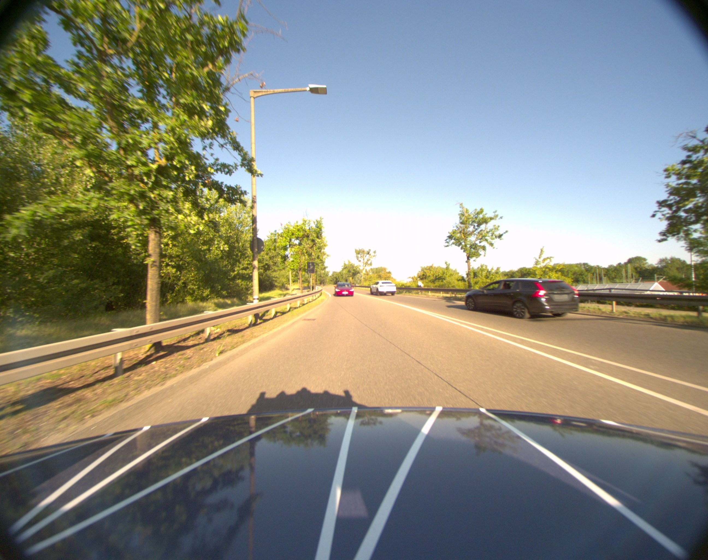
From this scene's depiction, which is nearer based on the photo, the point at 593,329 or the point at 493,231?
the point at 593,329

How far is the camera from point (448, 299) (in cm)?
1868

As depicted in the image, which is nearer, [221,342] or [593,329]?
[221,342]

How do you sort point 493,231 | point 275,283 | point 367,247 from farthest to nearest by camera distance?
point 367,247
point 275,283
point 493,231

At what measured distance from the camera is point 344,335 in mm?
7802

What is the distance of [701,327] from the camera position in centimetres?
676

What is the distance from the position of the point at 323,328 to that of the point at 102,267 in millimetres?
9830

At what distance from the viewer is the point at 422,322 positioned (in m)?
9.60

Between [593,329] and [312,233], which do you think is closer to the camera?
[593,329]

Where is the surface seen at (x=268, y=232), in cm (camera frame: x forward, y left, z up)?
(1649, 577, 332)

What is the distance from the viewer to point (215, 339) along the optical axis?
688 centimetres

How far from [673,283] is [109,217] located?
63.0 feet

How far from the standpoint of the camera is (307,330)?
8.48 meters

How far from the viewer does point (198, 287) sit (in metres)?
14.0

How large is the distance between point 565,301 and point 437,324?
374 centimetres

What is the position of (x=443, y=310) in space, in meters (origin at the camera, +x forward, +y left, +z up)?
(12.95, -4.59, -1.45)

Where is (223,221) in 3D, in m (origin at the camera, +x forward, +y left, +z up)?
(13.83, 7.32, 3.38)

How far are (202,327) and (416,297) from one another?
20549 millimetres

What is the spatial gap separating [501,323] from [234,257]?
16739 millimetres

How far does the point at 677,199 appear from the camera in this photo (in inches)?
298

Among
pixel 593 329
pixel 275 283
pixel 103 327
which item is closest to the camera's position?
pixel 593 329

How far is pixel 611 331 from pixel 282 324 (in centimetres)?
1016

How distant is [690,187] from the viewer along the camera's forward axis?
8.17m
